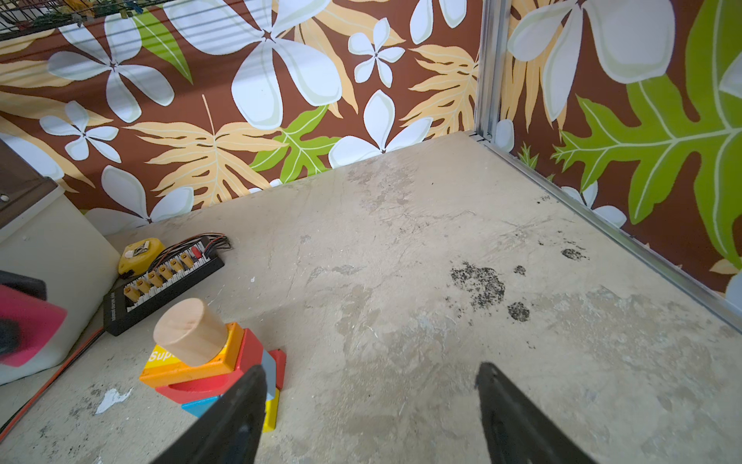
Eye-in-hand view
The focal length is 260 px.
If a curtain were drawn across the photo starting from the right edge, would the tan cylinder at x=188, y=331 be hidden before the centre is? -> no
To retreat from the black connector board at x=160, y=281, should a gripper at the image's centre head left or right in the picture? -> right
